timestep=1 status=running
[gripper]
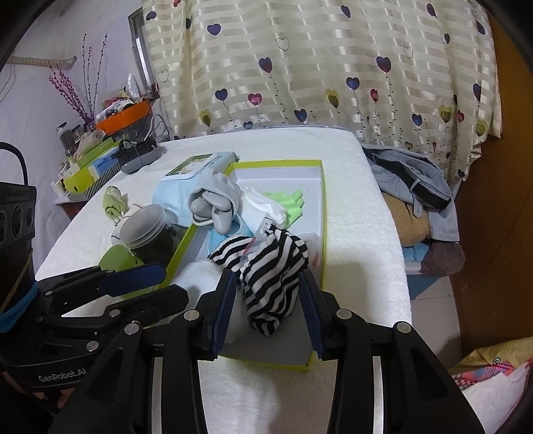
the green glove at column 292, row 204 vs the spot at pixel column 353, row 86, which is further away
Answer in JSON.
{"result": "spot at pixel column 353, row 86"}
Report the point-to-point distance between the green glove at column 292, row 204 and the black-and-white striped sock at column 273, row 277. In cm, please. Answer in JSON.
{"result_cm": 14.4}
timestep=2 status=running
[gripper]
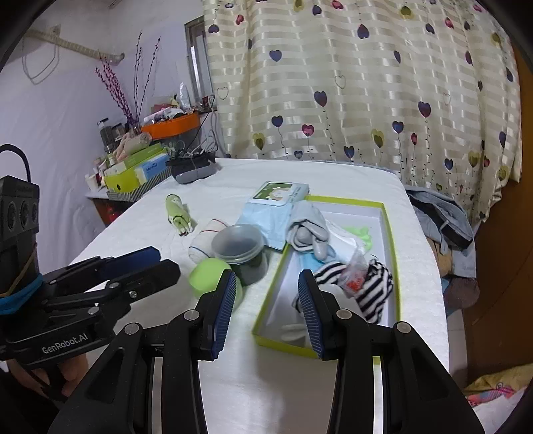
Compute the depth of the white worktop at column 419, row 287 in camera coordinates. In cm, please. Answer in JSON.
{"result_cm": 21.8}
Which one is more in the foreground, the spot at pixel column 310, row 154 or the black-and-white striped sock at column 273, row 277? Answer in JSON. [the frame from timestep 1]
{"result": "black-and-white striped sock at column 273, row 277"}
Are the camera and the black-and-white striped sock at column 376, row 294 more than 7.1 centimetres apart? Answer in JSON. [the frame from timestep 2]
{"result": true}
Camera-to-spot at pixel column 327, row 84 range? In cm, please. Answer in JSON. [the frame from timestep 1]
{"result_cm": 56.6}
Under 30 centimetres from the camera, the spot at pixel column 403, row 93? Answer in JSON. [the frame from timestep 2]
{"result": false}
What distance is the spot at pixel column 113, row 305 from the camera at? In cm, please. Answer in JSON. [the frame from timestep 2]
{"result_cm": 8.4}
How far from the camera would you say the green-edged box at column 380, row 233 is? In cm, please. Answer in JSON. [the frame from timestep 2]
{"result_cm": 32.0}
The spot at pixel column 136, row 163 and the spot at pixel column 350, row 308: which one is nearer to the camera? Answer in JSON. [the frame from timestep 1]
{"result": "spot at pixel column 350, row 308"}
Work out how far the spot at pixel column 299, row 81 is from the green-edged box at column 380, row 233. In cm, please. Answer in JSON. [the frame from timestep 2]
{"result_cm": 63.8}
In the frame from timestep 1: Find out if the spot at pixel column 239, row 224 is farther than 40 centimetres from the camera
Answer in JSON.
{"result": false}
